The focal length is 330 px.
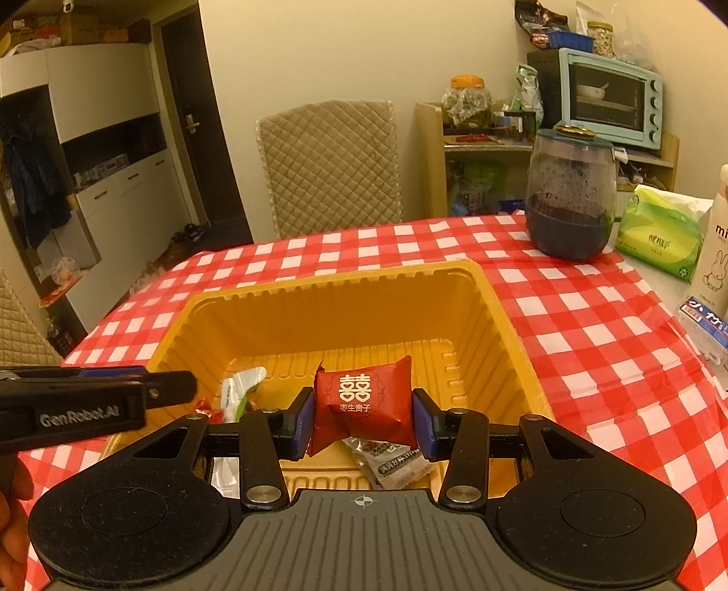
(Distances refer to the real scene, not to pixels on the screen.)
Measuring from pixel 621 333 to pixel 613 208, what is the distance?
0.172 m

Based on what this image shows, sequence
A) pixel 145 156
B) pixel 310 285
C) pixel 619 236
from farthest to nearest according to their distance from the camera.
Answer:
pixel 145 156, pixel 619 236, pixel 310 285

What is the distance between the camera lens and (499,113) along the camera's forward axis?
829mm

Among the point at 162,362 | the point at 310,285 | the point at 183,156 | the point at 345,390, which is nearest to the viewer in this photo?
the point at 345,390

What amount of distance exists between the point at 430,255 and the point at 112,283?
89.11 inches

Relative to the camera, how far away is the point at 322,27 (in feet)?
2.886

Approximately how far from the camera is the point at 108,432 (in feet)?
0.321

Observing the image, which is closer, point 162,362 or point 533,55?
point 162,362

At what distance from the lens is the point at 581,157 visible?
306 mm

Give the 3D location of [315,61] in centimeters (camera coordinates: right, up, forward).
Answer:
(-17.4, 90.0, 95.8)

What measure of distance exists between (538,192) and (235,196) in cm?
298.4

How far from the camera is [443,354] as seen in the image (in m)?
0.288

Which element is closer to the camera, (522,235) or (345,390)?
(345,390)

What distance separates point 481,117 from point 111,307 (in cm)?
232.5

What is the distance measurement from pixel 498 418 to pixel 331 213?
0.973 m

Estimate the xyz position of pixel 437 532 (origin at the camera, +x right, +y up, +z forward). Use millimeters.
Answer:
(12, -36, 47)

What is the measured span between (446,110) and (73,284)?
2140 millimetres

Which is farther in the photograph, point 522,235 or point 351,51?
point 351,51

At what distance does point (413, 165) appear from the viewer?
3.881ft

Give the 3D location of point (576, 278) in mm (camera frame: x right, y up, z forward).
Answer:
(253, 42, 346)

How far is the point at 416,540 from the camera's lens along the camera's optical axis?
0.046 metres

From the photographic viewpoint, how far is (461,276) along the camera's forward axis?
276 mm

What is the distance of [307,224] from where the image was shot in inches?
42.52
